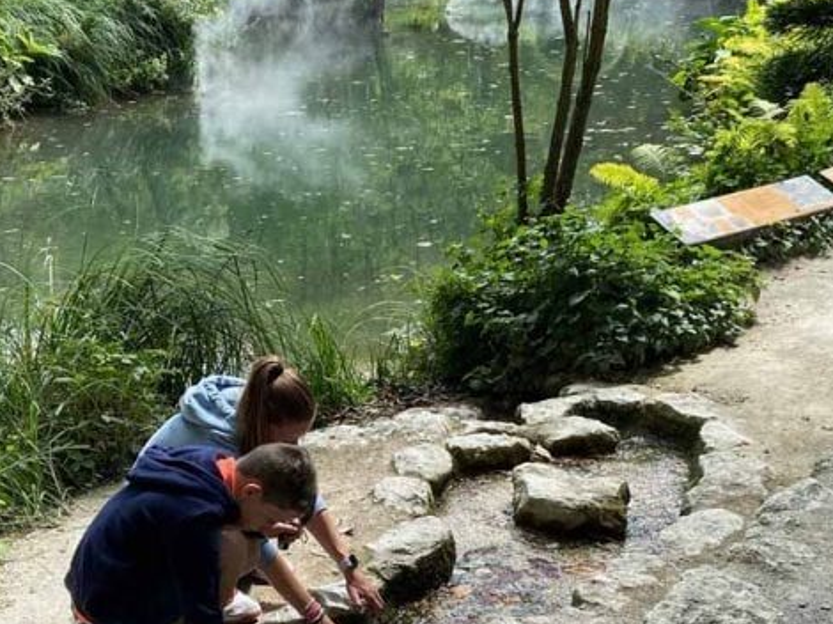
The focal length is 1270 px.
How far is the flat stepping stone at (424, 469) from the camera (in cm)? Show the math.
Edges: (395, 452), (451, 481)
Real span ≈ 23.0 cm
Span in the image = sqrt((451 - 395)^2 + (481 - 452)^2) = 63 px
Depth = focal length * real span / span in the image = 1270 * 23.0 / 63 = 463.7 cm
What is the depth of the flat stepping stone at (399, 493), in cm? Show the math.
Edges: (373, 486), (433, 504)
Real span ≈ 21.8 cm
Span in the image = sqrt((433 - 373)^2 + (504 - 486)^2) = 63 px
Depth = focal length * real span / span in the image = 1270 * 21.8 / 63 = 439.5 cm
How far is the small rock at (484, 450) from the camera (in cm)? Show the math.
Edges: (449, 453), (533, 445)
Real span ≈ 31.6 cm
Span in the image = sqrt((533 - 449)^2 + (453 - 445)^2) = 84 px
Depth = focal length * real span / span in the image = 1270 * 31.6 / 84 = 477.8 cm
